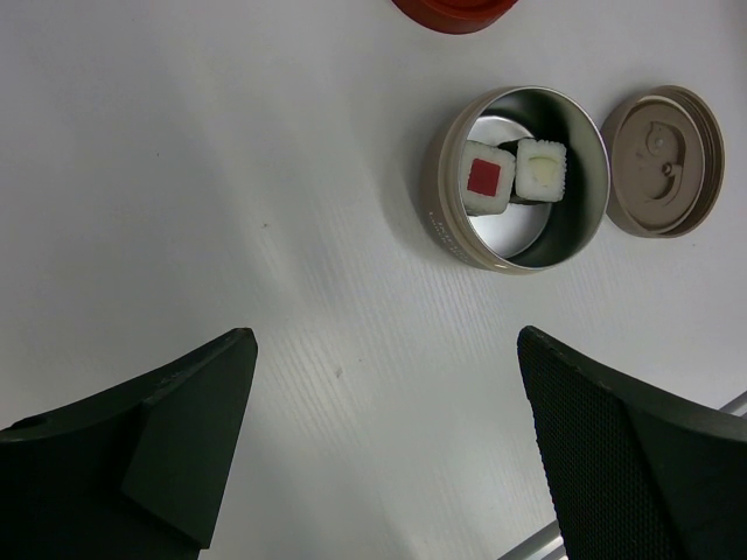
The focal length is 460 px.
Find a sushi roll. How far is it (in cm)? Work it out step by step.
Position in the image: (488, 168)
Endpoints: (485, 213), (489, 146)
Apparent size = sqrt((489 - 485)**2 + (213 - 146)**2) = 67 px
Real size ~ 4.2 cm
Distance from the camera = focal length * real size / apparent size = 460 * 4.2 / 67 = 28.8 cm
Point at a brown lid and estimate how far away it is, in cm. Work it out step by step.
Position in the image: (662, 137)
Endpoints: (659, 88), (670, 236)
Apparent size = sqrt((670 - 659)**2 + (236 - 88)**2) = 148 px
Real size ~ 11.6 cm
Distance from the camera = focal length * real size / apparent size = 460 * 11.6 / 148 = 36.1 cm
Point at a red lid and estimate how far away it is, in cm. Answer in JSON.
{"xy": [447, 16], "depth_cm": 28.4}
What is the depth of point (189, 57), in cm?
25.4
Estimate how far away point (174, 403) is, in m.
0.095
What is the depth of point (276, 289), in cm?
27.9
